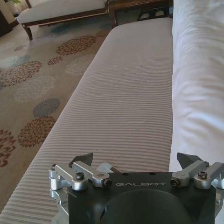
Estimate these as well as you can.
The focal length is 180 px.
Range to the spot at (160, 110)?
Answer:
Approximately 60.6 cm.
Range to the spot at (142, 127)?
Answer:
Approximately 57.0 cm.
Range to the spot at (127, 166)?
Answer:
Approximately 48.2 cm.
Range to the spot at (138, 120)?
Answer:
Approximately 59.2 cm.
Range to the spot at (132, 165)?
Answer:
Approximately 48.0 cm.
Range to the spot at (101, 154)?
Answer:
Approximately 53.1 cm.
